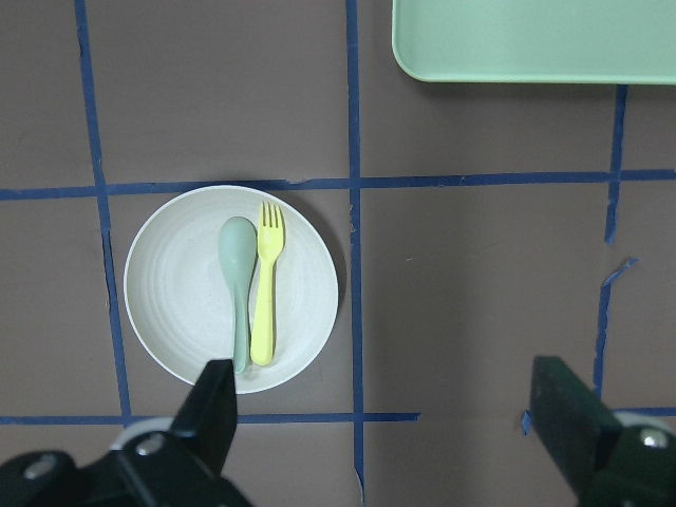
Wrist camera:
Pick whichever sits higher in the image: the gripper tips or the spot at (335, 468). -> the gripper tips
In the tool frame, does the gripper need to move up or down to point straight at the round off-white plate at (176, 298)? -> down
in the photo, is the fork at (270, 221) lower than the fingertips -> no
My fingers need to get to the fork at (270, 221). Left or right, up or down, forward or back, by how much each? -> left 3 inches; up 0 inches; forward 12 inches
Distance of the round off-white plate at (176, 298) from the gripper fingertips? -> approx. 15 inches
